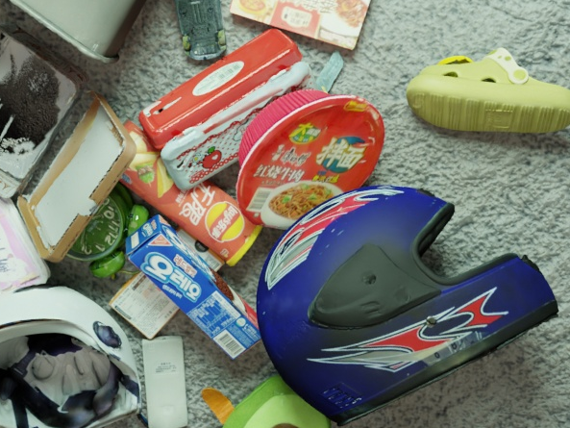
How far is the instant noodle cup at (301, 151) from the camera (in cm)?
102.5
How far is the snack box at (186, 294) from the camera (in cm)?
110.8
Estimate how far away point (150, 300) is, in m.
1.145
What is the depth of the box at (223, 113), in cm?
103.7
